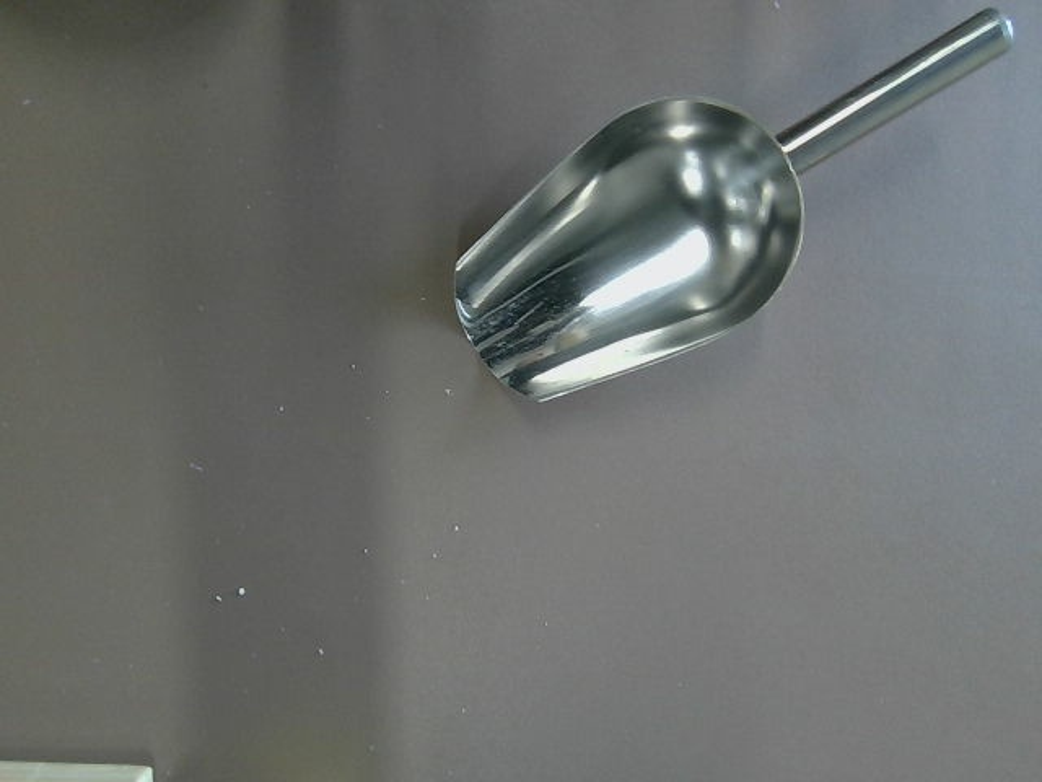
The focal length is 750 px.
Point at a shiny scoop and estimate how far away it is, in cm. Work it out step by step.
Location: (637, 261)
Endpoints: (668, 100), (796, 254)
Size in pixels = √((796 - 668)² + (254 - 100)²) = 200 px
Physical size ≈ 8.1 cm
Depth = focal length × physical size / size in pixels = 750 × 8.1 / 200 = 30.4 cm
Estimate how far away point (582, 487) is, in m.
0.35
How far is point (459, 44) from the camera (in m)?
0.33
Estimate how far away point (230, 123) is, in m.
0.33
